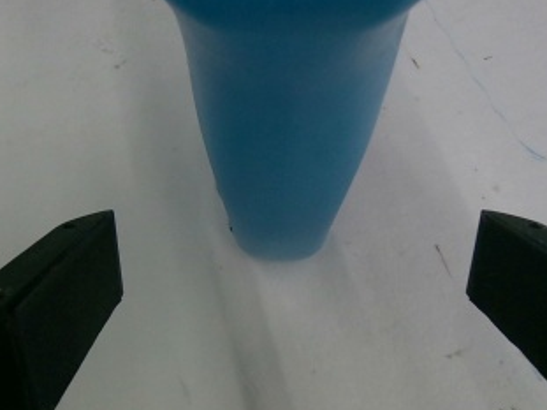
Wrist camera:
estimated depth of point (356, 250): 0.176 m
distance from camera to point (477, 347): 0.163 m
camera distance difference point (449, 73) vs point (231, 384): 0.049 m
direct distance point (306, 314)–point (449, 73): 0.148 m
